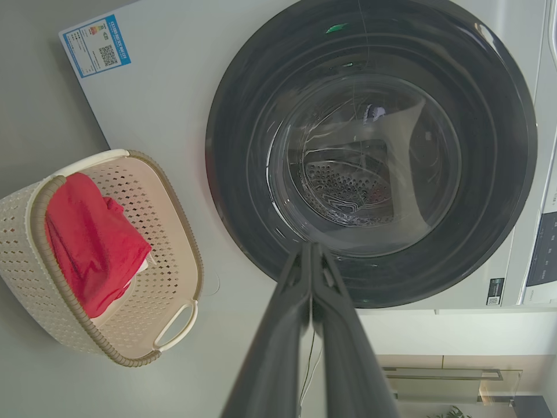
### Given the surface at (261,50) and the surface at (156,210), return the one farther from the camera.
A: the surface at (261,50)
B: the surface at (156,210)
B

### How much distance separates the camera from the surface at (183,253)?
A: 45.7 cm
B: 136.7 cm
C: 79.0 cm
A

### Can you estimate how far the surface at (159,286) is from the surface at (156,210)?
A: 13.9 cm
B: 3.9 cm
C: 2.1 cm
D: 7.3 cm
A

### does the surface at (0,226) sit further than 13 cm away from the lens
A: Yes
B: No
A

### The surface at (261,50) is how far from the surface at (0,226)?
A: 15.2 cm
B: 30.2 cm
C: 59.8 cm
B

